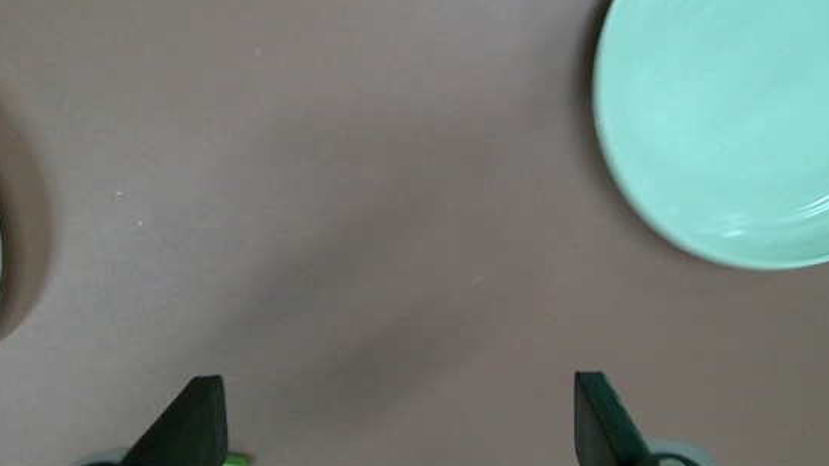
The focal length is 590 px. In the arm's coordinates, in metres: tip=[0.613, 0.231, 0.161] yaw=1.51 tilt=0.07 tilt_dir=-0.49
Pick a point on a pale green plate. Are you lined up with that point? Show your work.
Pale green plate: at (759, 67)
Where the gripper would land: (424, 223)
Offset right in the picture ≈ 0.175 m
Offset up in the picture ≈ 0.084 m
Picture right, in the arm's axes = (cos(yaw), sin(yaw)) = (cos(1.51), sin(1.51)) = (0.061, 0.998)
Picture up, in the arm's axes = (-sin(yaw), cos(yaw)) = (-0.998, 0.061)
Move = offset right × picture right + offset up × picture up = 0.175 × (0.061, 0.998) + 0.084 × (-0.998, 0.061) = (-0.073, 0.180) m
New position = tip + move = (0.613, 0.231) + (-0.073, 0.180) = (0.540, 0.411) m
Distance to move = √((-0.073)² + 0.180²) = 0.194 m
Lined up (within 0.02 m)? 0.194 ≥ 0.02, so no
